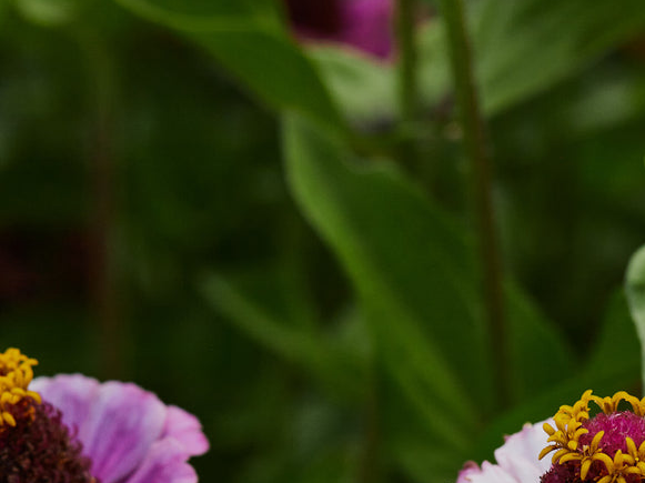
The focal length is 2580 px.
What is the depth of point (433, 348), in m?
0.435
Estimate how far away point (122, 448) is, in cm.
36.4
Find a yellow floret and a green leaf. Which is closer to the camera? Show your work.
Yellow floret: at (627, 451), depth ≈ 32.3 cm
Green leaf: at (400, 278), depth ≈ 43.3 cm
Comparison: 32.3 < 43.3
Closer: yellow floret
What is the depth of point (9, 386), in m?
0.342
